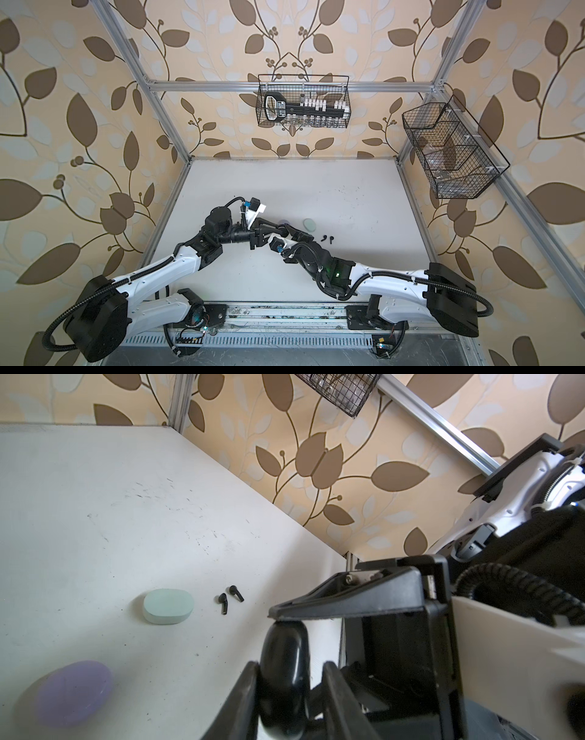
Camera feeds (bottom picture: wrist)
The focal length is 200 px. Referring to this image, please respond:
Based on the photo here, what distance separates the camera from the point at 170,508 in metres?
0.417

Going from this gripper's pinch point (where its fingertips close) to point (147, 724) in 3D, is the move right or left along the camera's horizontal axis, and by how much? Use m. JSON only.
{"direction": "left", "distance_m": 0.146}

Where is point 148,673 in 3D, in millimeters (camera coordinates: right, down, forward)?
(-164, 125, 231)

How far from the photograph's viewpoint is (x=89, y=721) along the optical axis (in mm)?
189

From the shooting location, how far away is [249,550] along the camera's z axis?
1.508ft

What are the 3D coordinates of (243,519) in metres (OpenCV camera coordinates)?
(-0.126, -0.091, 0.529)

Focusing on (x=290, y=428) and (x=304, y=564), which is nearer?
(x=304, y=564)

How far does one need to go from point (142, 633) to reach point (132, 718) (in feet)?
0.276

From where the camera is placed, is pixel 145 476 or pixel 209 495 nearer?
pixel 145 476

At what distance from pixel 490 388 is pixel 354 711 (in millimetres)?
730

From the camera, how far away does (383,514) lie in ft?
2.169

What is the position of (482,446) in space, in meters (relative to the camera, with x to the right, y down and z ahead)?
(0.490, -0.266, 0.522)

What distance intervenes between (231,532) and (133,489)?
0.198 meters

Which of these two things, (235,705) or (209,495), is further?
(209,495)

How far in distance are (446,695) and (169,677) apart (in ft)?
0.883

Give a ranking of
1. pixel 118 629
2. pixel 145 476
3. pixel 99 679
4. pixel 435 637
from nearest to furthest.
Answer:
pixel 435 637 < pixel 99 679 < pixel 118 629 < pixel 145 476

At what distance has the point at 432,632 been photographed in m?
0.107

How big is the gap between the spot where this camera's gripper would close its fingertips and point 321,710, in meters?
0.030

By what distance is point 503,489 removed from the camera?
277mm

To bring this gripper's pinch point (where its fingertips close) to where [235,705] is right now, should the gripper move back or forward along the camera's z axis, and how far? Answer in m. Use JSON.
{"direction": "back", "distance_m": 0.025}

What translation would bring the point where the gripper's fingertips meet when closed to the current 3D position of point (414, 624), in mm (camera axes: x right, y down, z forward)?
(70, -15, 21)

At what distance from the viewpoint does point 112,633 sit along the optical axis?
239 mm

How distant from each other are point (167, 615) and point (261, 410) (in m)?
0.614

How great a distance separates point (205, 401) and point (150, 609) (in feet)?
2.208

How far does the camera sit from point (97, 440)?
43.7 cm

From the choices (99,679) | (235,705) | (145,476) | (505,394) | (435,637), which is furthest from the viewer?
(505,394)

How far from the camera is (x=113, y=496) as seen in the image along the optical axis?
36.7 cm
